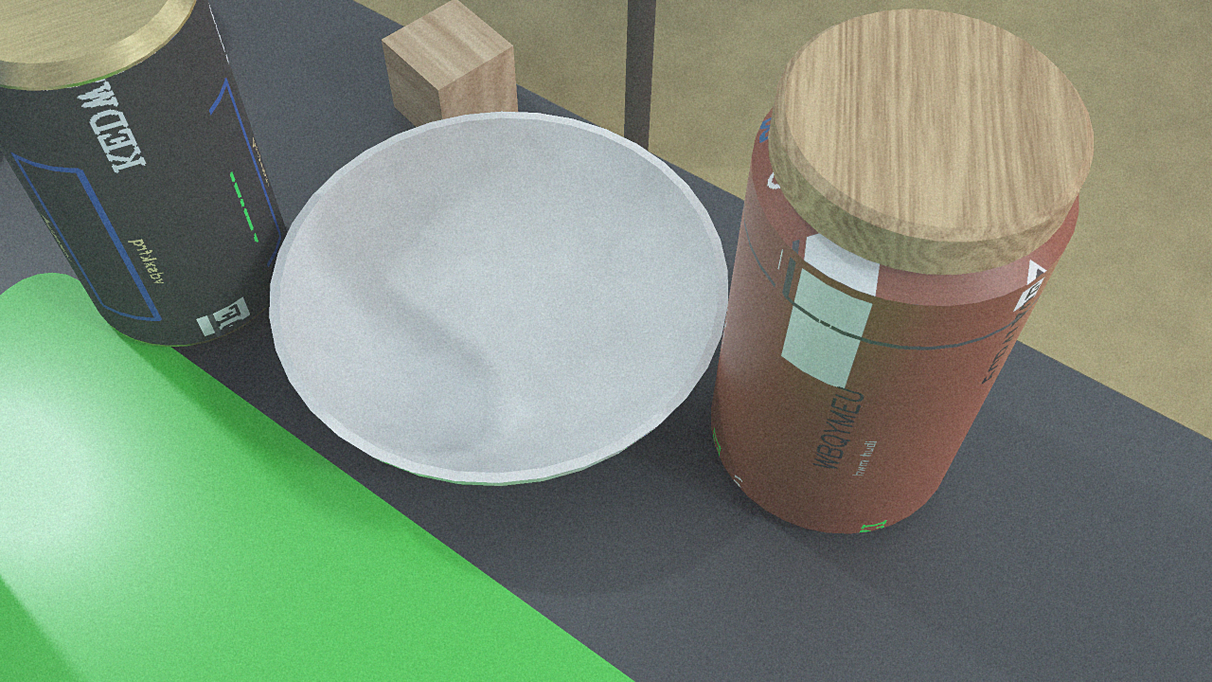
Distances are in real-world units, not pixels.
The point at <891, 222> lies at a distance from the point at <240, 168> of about 199 mm.
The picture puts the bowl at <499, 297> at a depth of 396 mm.
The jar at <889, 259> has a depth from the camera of 247 mm.
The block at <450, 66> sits 414 mm from the camera.
